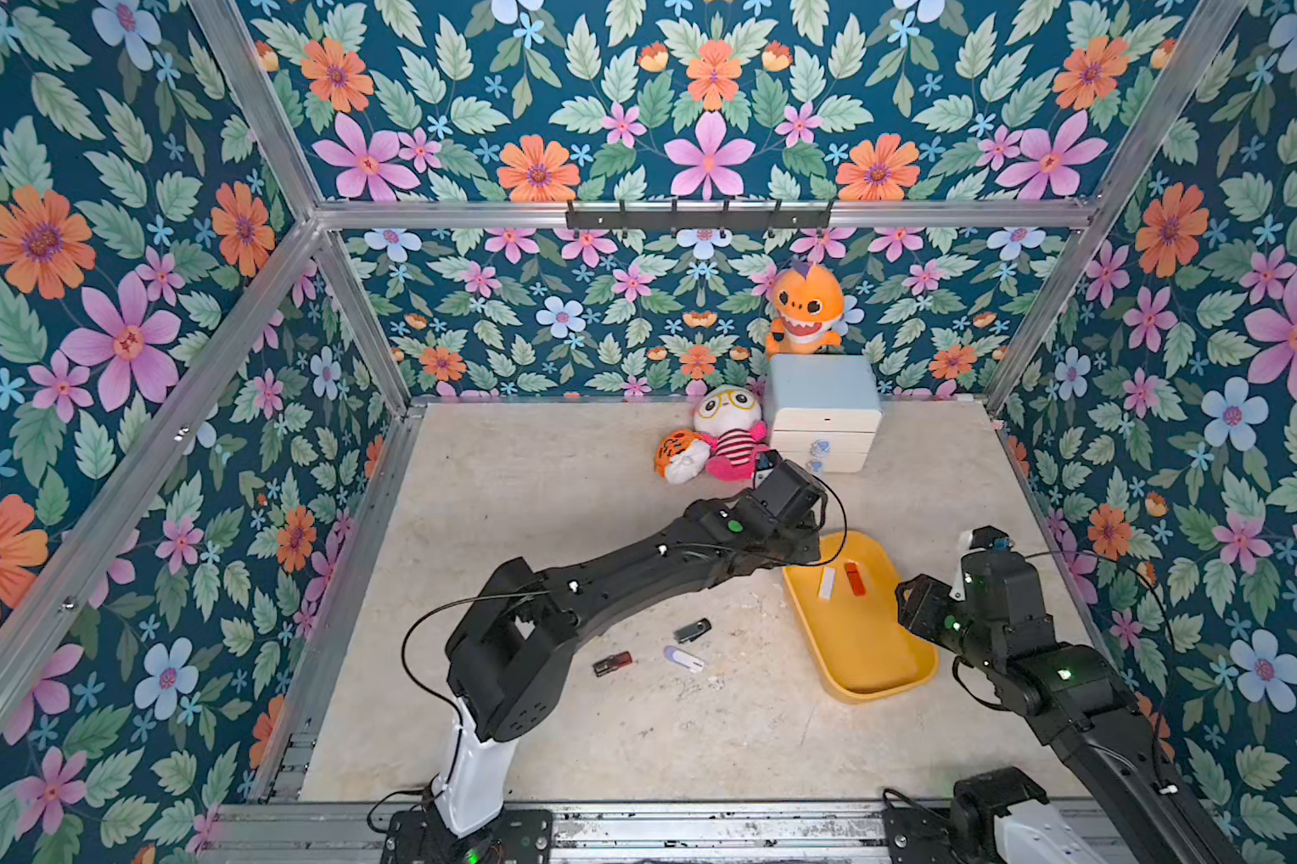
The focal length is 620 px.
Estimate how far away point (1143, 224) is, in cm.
89.0
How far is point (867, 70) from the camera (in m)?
0.810
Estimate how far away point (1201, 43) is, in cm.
76.5
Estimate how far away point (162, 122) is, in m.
0.697
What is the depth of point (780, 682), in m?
0.881
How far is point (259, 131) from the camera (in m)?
0.839
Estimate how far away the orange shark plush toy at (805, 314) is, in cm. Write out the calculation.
Edge pixels: (805, 273), (805, 355)
Physical span ~ 13.7 cm
Span in pixels = 355 - 273 = 82 px
Depth = focal length * physical span / span in pixels = 620 * 13.7 / 82 = 103.6 cm
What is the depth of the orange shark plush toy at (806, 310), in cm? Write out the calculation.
Edge pixels: (773, 310), (840, 310)
Physical span ~ 10.6 cm
Span in pixels = 840 - 773 = 67 px
Depth = focal length * physical span / span in pixels = 620 * 10.6 / 67 = 98.1 cm
